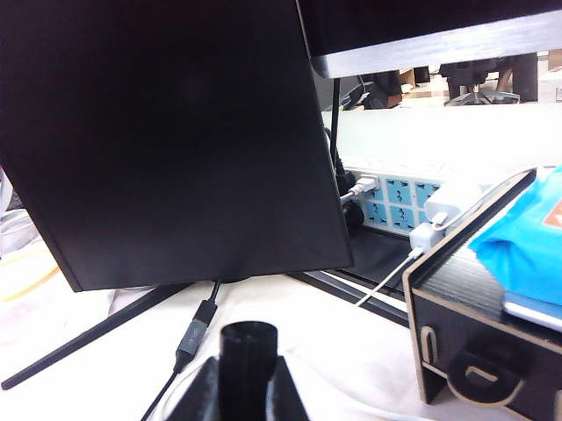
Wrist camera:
the depth at the spot at (329,381)? I need it in cm.
About 34.9 centimetres.

the depth at the spot at (461,55)? I need it in cm.
About 25.4 centimetres.

the depth at the spot at (261,216)? I need it in cm.
About 40.1 centimetres.

the depth at the spot at (319,154)? I need it in cm.
About 35.5 centimetres.

the depth at the spot at (39,167)? I need it in cm.
About 42.5 centimetres.

